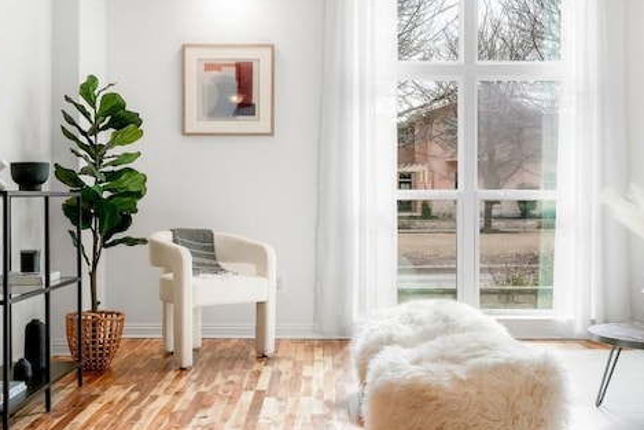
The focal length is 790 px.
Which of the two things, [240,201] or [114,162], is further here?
[240,201]

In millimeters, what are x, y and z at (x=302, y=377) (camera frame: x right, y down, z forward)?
(-101, 858, 4194)

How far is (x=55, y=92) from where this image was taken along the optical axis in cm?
477

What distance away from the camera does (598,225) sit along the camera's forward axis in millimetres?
5214

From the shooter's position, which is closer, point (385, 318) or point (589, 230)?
point (385, 318)

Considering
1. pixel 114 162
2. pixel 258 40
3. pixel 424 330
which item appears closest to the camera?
pixel 424 330

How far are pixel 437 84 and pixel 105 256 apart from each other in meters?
2.55

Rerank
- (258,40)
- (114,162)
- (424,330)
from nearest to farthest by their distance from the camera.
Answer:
1. (424,330)
2. (114,162)
3. (258,40)

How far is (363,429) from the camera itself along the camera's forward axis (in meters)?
3.23

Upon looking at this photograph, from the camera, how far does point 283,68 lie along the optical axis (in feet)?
17.4

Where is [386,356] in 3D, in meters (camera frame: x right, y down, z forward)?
(0.25, 0.54, 3.04)

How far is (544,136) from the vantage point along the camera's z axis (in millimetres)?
5427

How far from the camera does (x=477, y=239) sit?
17.7 ft

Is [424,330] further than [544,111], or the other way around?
[544,111]

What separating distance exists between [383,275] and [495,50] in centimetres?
175

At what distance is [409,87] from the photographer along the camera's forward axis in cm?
542

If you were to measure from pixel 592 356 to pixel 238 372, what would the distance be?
2115 mm

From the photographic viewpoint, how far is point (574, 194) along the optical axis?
5.26 m

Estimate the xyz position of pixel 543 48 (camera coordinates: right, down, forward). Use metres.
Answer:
(1.53, -1.15, 5.41)

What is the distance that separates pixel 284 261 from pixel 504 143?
1721mm

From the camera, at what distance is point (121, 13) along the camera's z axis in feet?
17.4

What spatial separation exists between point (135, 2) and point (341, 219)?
79.2 inches

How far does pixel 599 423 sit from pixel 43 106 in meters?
3.44
